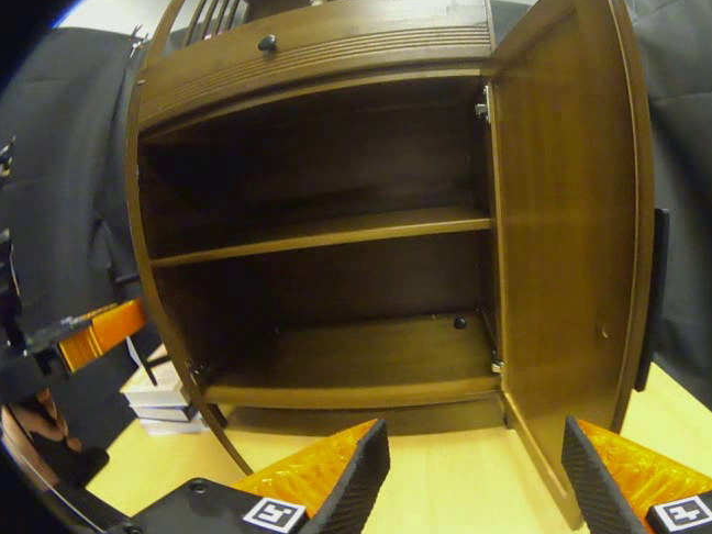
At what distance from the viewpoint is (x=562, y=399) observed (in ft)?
0.698

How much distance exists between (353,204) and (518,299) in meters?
0.413

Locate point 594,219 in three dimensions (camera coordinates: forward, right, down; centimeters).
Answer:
(14.6, 11.9, -3.0)

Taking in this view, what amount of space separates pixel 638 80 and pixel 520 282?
247mm

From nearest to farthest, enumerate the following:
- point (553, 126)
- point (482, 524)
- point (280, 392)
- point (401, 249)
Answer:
point (553, 126) → point (482, 524) → point (280, 392) → point (401, 249)

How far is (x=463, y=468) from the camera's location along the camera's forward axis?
394 mm

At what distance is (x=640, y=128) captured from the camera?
0.097 m

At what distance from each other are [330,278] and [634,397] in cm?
64.8

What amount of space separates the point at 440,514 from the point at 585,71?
0.506 m

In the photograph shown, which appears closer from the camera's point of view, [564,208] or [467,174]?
[564,208]

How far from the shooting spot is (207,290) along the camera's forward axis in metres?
0.613

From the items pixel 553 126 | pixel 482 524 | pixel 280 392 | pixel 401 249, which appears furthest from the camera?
pixel 401 249

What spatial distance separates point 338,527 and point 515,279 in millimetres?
307

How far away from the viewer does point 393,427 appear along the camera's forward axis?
0.523m

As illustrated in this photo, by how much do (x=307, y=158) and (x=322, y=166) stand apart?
0.120ft

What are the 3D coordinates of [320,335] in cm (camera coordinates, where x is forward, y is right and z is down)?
(72.1, -8.0, 15.8)

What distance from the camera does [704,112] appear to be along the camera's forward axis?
39.7 cm

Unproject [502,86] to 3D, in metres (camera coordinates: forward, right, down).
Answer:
(0.267, 0.121, -0.196)

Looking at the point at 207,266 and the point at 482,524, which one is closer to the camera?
the point at 482,524

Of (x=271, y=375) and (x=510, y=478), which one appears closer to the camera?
(x=510, y=478)

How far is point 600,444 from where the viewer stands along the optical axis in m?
0.087

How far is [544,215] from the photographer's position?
0.726 ft

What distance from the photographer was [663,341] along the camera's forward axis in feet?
2.248
